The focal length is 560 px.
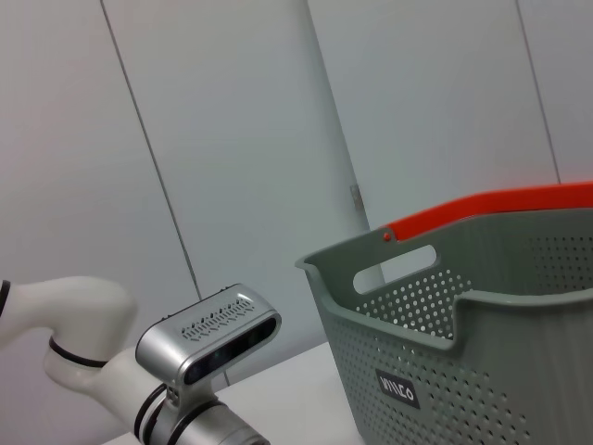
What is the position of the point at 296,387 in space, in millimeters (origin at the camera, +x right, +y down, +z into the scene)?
(-7, 219, 752)

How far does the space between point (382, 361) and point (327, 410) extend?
0.246m

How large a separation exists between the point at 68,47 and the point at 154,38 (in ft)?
0.389

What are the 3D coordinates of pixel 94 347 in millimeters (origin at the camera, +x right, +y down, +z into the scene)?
(-176, 104, 479)

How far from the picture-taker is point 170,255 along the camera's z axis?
84.4 cm

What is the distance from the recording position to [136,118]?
32.29 inches

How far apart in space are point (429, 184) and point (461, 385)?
44.8cm

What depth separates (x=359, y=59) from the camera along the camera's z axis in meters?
0.824

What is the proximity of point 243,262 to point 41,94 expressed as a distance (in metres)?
0.372

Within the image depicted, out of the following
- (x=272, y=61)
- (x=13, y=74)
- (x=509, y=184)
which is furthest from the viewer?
(x=272, y=61)

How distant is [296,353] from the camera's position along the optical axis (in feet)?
3.003

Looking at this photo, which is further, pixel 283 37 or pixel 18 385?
pixel 283 37

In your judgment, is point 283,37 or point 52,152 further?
point 283,37

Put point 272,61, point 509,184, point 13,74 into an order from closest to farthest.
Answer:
point 509,184, point 13,74, point 272,61

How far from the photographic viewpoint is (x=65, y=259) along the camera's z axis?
2.601 feet

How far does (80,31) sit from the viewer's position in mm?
789

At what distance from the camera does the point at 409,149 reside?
0.787m

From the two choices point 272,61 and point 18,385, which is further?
point 272,61

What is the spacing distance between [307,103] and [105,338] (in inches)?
21.62

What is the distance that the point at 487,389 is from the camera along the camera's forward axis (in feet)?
1.108

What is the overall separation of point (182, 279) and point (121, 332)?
358 mm

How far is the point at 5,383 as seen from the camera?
2.528 ft

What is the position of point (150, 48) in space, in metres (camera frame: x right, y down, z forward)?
(-0.221, -0.255, 0.824)
